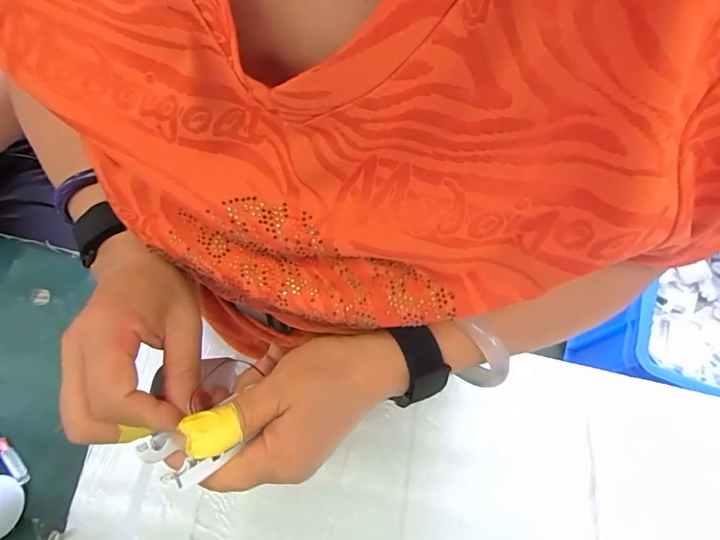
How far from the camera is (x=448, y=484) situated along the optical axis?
1.468ft

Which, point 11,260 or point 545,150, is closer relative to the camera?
point 545,150

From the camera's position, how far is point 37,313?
483 millimetres

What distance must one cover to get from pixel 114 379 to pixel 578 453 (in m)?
0.440

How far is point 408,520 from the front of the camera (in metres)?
0.433

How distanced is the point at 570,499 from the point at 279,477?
0.346 metres

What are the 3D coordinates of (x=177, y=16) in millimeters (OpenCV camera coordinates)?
(-69, -96, 155)

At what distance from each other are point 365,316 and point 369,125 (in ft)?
0.329

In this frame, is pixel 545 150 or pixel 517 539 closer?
pixel 545 150

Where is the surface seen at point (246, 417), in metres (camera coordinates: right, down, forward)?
(-0.059, 0.075, 0.222)

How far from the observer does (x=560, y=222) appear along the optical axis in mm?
175

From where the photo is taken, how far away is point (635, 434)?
0.468 metres

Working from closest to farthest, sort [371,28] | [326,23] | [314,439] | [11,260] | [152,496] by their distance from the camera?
[371,28]
[326,23]
[314,439]
[152,496]
[11,260]

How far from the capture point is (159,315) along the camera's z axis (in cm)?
23.6

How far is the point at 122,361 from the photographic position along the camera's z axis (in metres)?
0.208

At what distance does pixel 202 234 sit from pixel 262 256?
3.4 cm

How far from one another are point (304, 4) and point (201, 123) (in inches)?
2.62

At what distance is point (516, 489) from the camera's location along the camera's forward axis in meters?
0.447

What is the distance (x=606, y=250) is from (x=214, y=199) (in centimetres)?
16.4

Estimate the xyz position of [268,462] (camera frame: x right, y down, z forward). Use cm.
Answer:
(-4.7, 9.8, 22.1)

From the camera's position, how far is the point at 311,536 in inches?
16.57

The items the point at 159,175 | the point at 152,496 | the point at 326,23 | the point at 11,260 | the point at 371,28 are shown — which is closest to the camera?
the point at 371,28

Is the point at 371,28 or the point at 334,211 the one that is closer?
the point at 371,28
